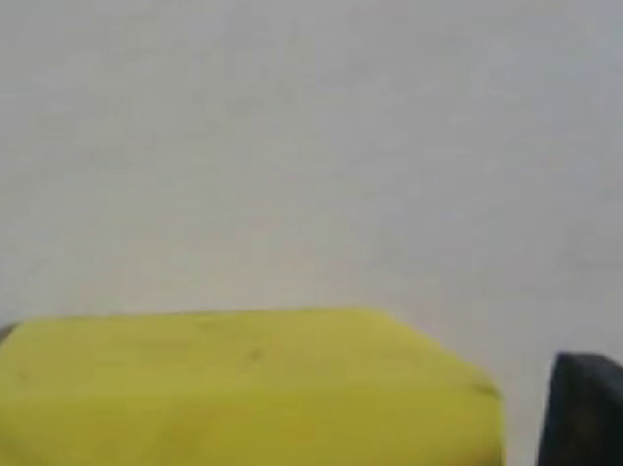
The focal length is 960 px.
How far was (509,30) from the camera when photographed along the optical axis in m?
0.17

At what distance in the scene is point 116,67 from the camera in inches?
6.17

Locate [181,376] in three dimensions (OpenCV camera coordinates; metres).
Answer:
(-0.015, 0.016, 0.110)

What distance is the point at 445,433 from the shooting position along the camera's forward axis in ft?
0.34

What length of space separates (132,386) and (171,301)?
0.187 feet

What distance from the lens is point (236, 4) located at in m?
0.16

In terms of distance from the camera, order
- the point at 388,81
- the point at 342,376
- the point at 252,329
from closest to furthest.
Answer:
1. the point at 342,376
2. the point at 252,329
3. the point at 388,81

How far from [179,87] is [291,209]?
0.03m

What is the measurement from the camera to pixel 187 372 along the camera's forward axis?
111 mm

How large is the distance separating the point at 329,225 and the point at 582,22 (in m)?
0.06

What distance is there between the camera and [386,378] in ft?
0.35

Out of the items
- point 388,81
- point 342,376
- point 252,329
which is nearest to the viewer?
point 342,376

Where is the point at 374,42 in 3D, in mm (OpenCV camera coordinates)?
(11, -32, 164)

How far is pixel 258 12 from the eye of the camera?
160mm

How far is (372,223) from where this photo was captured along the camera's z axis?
166mm

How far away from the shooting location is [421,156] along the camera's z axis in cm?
16.7

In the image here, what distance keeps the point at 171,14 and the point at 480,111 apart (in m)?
0.06

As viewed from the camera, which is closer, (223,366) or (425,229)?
(223,366)

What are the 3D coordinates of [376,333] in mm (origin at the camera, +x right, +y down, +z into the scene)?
(9, 14, 142)

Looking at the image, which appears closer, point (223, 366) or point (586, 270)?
point (223, 366)

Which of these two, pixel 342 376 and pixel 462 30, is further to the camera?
pixel 462 30

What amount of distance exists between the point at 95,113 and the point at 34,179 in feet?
0.05

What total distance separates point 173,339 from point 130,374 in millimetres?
24
